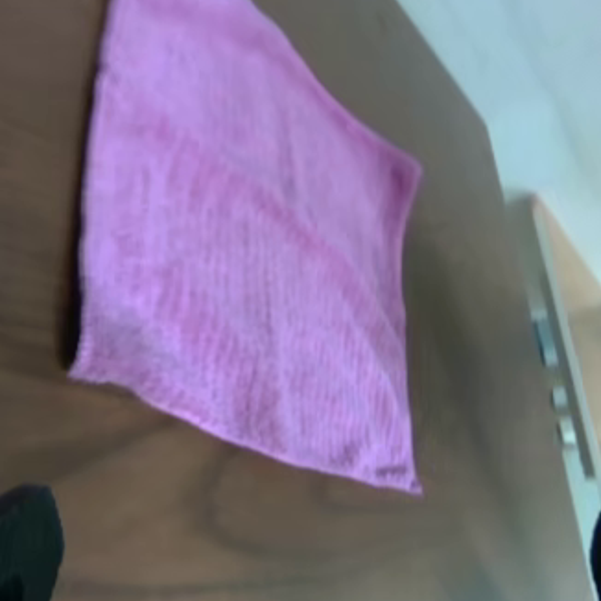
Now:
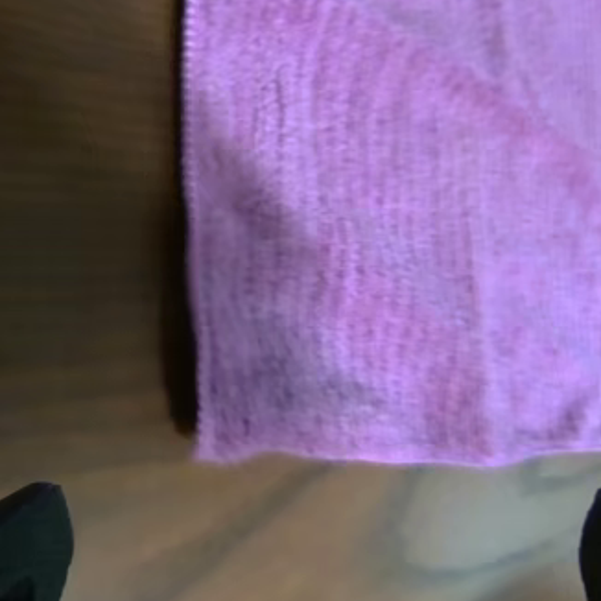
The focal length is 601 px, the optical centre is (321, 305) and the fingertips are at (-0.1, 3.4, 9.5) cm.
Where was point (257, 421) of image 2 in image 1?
[119, 351]
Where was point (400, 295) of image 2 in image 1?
[219, 319]
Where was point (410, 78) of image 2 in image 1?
[230, 190]
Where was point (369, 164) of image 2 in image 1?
[201, 235]
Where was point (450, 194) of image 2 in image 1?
[256, 270]
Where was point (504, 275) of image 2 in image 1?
[295, 335]
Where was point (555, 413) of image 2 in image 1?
[336, 447]
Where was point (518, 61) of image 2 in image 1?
[305, 200]
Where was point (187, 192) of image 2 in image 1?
[84, 209]
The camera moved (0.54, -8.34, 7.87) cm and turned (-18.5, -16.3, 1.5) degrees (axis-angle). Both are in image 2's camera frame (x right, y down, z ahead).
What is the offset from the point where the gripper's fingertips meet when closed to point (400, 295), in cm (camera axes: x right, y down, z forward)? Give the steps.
Same point in image 1: (219, 319)
Lens distortion: small
Without the rotation = (219, 319) rotated by (18.5, 16.3, -1.5) degrees = (390, 119)
Shift in y = 119 - 295 = -176 px
Pixels from centre = 119 - 305 = -186 px
Depth = (focal length * move down - pixels from centre * move ahead) / shift = (601 * (-8.34) - (-186) * 7.87) / (-176) = (-5012.34 - (-1463.82)) / (-176) = -3548.52 / (-176) = 20.2 cm
Right of the camera = (x - centre x) * depth / focal length = (400 - 321) * 20.2 / 601 = 2.7 cm
Down from the camera = (y - centre y) * depth / focal length = (295 - 305) * 20.2 / 601 = -0.3 cm
From the fingertips = (right, down, depth) - fingertips = (2.7, -0.3, 20.2) - (-0.1, 3.4, 9.5) = (2.8, -3.7, 10.7) cm
Would closing now pinch that exact spot? no
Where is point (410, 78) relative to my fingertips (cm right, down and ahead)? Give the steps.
Same point in image 1: (230, 190)
Lens distortion: small
Without the rotation = (230, 190) rotated by (18.5, 16.3, -1.5) degrees = (397, -33)
Shift in y = -33 - 78 = -111 px
Pixels from centre = -33 - 305 = -338 px
Depth = (focal length * move down - pixels from centre * move ahead) / shift = (601 * (-8.34) - (-338) * 7.87) / (-111) = (-5012.34 - (-2660.06)) / (-111) = -2352.28 / (-111) = 21.2 cm
Right of the camera = (x - centre x) * depth / focal length = (410 - 321) * 21.2 / 601 = 3.1 cm
Down from the camera = (y - centre y) * depth / focal length = (78 - 305) * 21.2 / 601 = -8.0 cm
From the fingertips = (right, down, depth) - fingertips = (3.1, -8.0, 21.2) - (-0.1, 3.4, 9.5) = (3.2, -11.4, 11.7) cm
Would closing now pinch that exact spot? no
